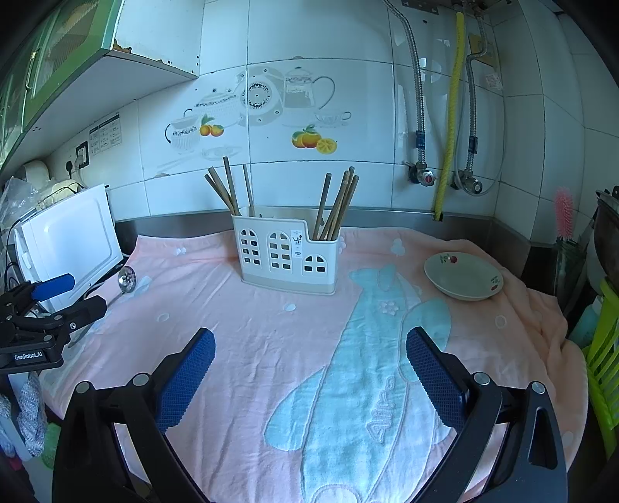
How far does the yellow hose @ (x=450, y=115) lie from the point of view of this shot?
I'd estimate 14.6 inches.
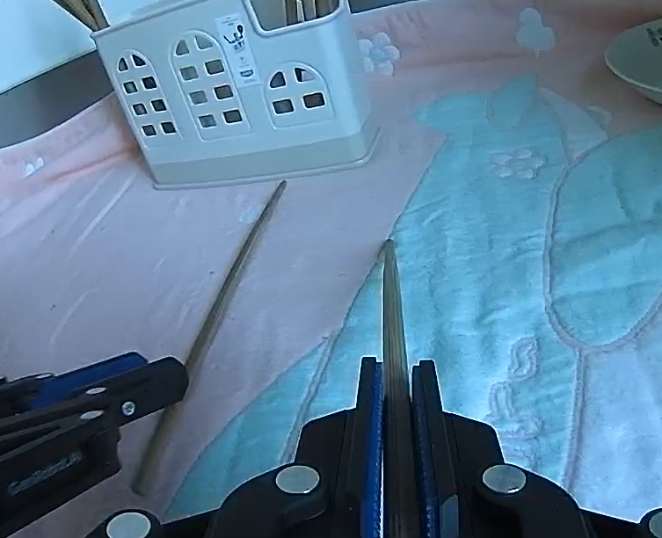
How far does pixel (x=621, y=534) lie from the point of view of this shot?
I'd estimate 2.5 inches.
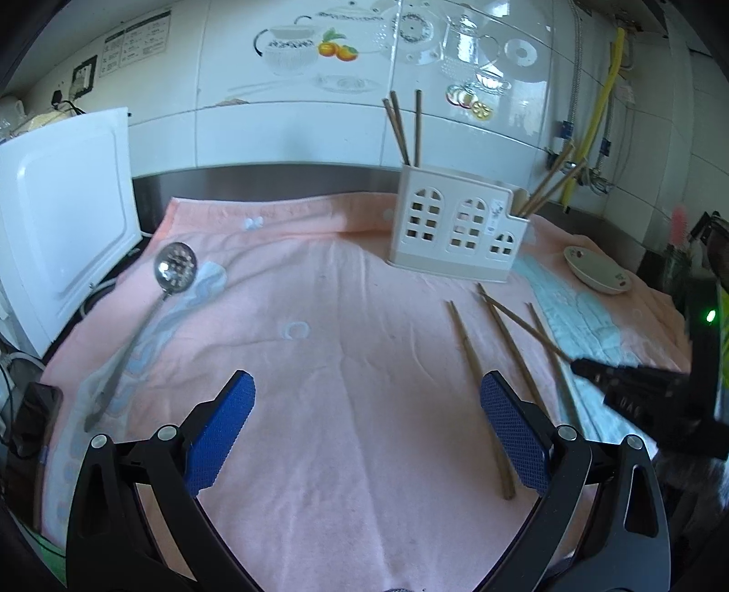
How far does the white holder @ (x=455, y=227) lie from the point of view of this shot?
I'd estimate 13.9 inches.
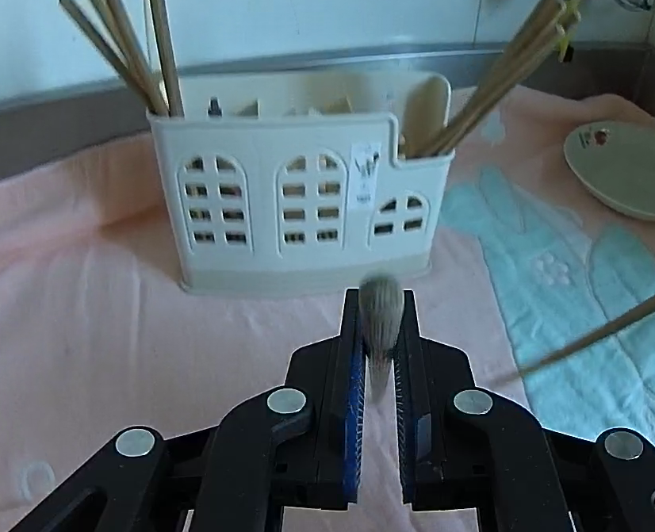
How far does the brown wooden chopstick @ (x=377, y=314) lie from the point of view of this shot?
I'd estimate 4.7 inches.
